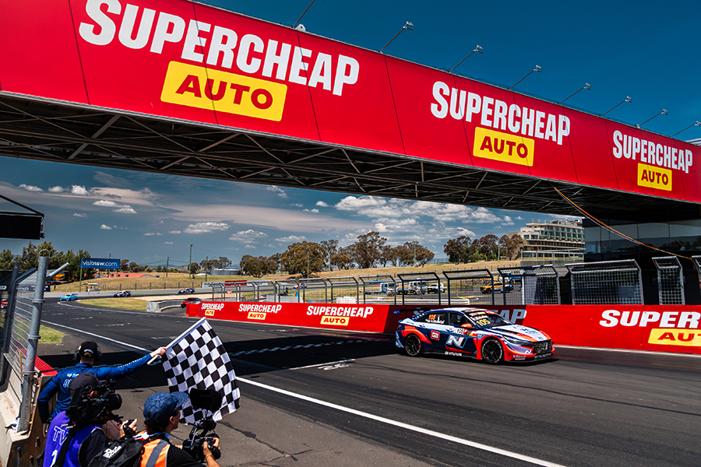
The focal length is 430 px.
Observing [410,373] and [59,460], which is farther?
[410,373]

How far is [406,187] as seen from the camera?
16.6m

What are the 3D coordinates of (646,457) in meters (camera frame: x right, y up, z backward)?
(3.36, -2.53, -4.87)

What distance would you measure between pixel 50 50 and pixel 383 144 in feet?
24.3

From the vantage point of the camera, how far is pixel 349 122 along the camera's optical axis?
1102 centimetres

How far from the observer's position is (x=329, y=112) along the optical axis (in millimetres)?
10828

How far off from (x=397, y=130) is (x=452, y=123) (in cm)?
225

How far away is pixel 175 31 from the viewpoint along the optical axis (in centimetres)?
917

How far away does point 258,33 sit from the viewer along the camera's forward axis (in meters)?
10.1

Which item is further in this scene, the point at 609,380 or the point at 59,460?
the point at 609,380

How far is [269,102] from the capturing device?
10.0 meters

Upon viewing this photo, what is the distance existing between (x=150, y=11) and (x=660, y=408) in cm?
1191

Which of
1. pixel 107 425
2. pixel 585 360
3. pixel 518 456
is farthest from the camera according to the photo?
pixel 585 360

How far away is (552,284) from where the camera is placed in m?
18.6

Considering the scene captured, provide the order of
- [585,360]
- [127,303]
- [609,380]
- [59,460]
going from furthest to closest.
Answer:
1. [127,303]
2. [585,360]
3. [609,380]
4. [59,460]

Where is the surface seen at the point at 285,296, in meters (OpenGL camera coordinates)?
(-5.49, -5.36, -36.31)

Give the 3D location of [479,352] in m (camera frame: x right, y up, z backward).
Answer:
(3.32, -3.08, -11.06)

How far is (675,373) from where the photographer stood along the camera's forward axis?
30.8ft

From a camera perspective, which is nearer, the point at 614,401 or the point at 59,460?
the point at 59,460

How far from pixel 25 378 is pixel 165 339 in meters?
14.1

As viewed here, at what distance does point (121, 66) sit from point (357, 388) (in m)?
7.97

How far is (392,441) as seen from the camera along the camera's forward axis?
18.2ft

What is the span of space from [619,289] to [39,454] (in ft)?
48.1
